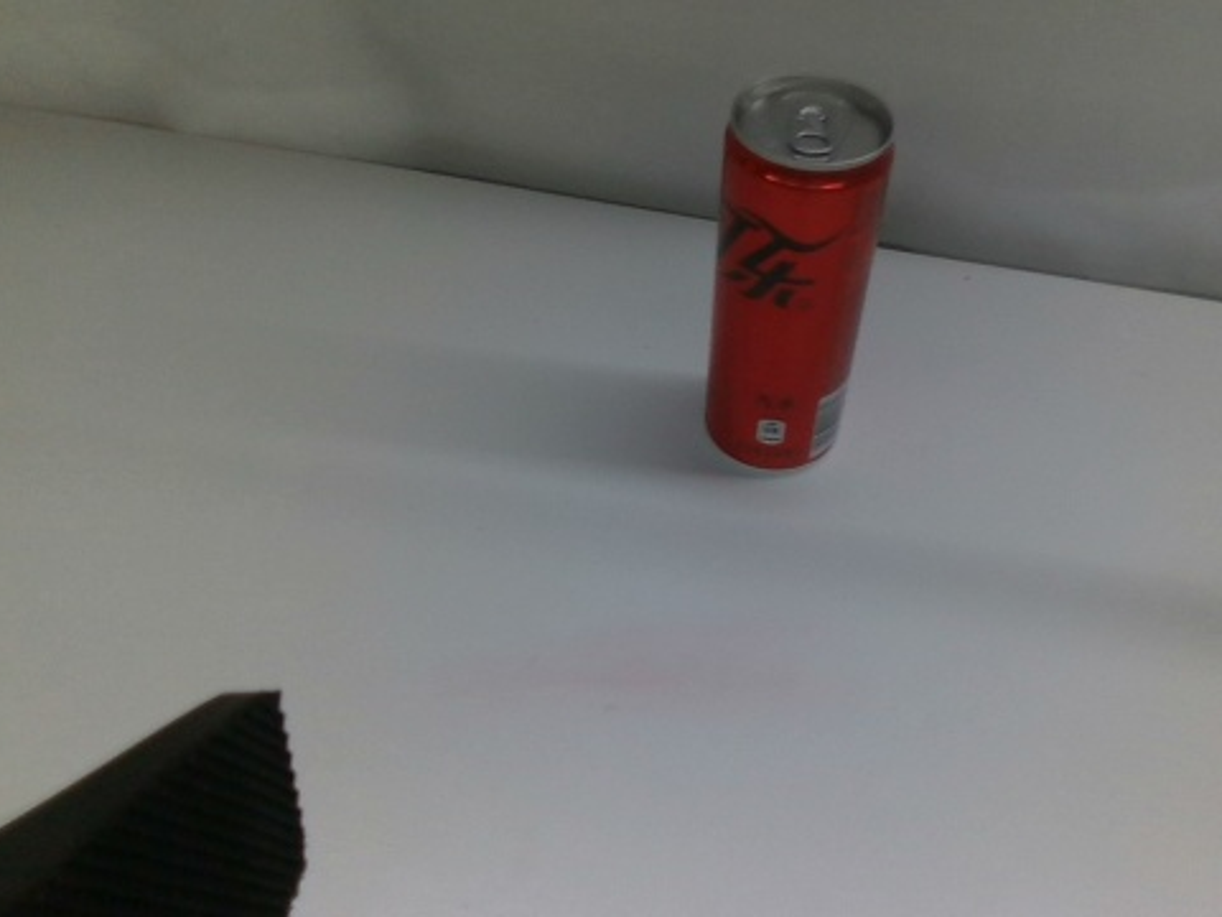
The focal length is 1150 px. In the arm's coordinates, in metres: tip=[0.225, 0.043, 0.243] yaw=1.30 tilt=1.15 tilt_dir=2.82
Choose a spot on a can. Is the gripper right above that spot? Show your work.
Can: pixel (790, 276)
Where the gripper would land: below the image
Error right in the image ≈ 0.026 m
Error up in the image ≈ 0.261 m
Image right, in the arm's axes = (cos(yaw), sin(yaw)) = (cos(1.30), sin(1.30)) = (0.267, 0.964)
Image up, in the arm's axes = (-sin(yaw), cos(yaw)) = (-0.964, 0.267)
Move = error right · image right + error up · image up = 0.026 · (0.267, 0.964) + 0.261 · (-0.964, 0.267) = (-0.245, 0.095) m
Target = tip + move = (0.225, 0.043) + (-0.245, 0.095) = (-0.020, 0.138) m
Distance to move = √((-0.245)² + 0.095²) = 0.263 m
Lined up (within 0.02 m)? 0.263 ≥ 0.02, so no
